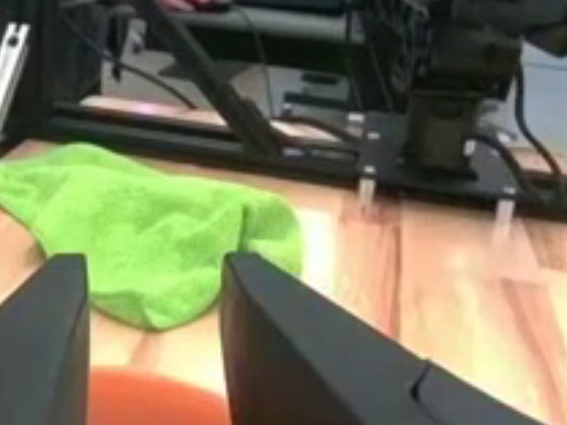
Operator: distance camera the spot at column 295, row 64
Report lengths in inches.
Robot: 46.7
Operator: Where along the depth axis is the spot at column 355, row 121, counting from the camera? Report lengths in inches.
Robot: 34.7
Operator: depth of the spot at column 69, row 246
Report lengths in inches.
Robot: 21.7
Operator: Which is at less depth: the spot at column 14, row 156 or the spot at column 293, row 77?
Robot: spot at column 14, row 156
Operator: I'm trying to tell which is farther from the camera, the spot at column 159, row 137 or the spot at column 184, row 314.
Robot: spot at column 159, row 137
